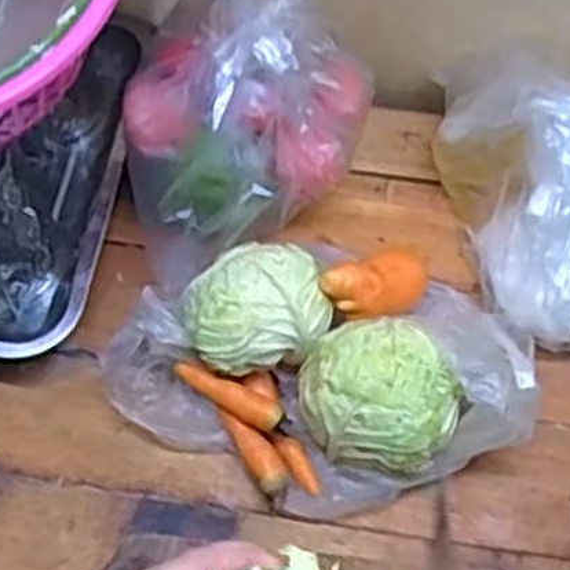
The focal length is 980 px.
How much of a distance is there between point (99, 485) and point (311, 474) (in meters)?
0.13

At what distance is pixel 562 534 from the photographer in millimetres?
596

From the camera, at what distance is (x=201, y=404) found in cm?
61.7

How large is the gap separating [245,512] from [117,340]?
0.13 meters

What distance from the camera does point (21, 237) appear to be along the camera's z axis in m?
0.61

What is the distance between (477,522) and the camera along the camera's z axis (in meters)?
0.60

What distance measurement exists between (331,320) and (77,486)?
7.36 inches

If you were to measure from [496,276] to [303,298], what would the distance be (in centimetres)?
13.6

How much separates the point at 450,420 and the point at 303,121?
205 millimetres

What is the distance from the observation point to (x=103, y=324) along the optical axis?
66.6 cm

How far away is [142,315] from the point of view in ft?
2.01

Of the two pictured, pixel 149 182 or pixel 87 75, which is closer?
pixel 149 182

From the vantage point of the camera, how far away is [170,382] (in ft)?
2.05

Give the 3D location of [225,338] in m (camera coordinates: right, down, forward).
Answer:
(-0.036, 0.031, 0.586)

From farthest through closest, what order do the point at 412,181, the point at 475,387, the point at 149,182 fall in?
the point at 412,181 → the point at 149,182 → the point at 475,387

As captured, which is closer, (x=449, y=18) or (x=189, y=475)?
(x=189, y=475)

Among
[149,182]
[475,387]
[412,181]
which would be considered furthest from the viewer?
[412,181]

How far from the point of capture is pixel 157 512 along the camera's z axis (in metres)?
0.61

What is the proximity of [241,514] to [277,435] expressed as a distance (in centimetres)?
5.3

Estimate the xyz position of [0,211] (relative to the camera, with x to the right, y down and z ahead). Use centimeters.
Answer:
(-16.9, -4.4, 58.6)

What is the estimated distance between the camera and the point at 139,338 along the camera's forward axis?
2.029ft

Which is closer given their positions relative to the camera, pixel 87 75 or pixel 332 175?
pixel 332 175

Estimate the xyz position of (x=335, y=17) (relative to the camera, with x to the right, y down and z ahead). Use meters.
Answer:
(0.034, -0.182, 0.661)
